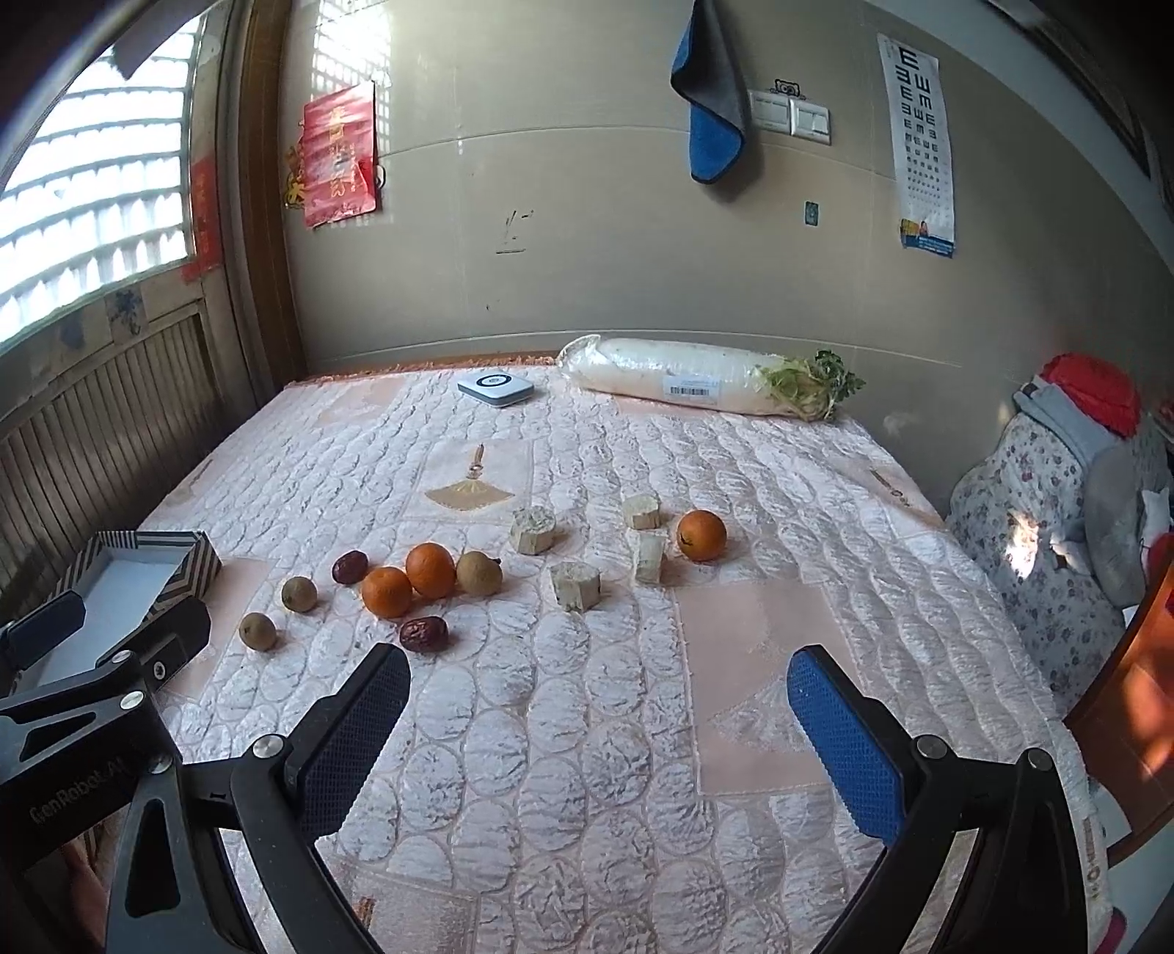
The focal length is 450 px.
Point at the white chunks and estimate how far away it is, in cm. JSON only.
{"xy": [577, 584], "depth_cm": 25.3}
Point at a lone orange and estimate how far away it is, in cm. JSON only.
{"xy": [701, 535], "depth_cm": 27.8}
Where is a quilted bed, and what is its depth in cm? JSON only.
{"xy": [588, 734], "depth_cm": 19.8}
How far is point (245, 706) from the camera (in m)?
0.19
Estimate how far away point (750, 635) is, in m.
0.24
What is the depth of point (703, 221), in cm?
66.7
